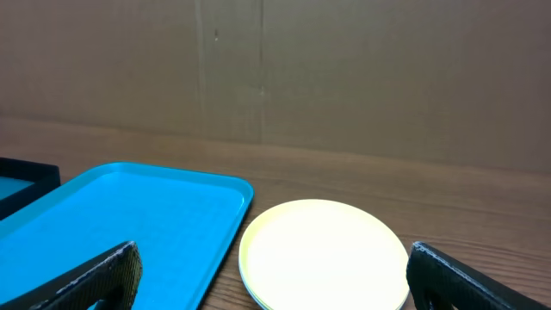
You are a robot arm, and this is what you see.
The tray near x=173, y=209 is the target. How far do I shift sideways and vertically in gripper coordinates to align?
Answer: left: 15.1 centimeters, then down: 17.8 centimeters
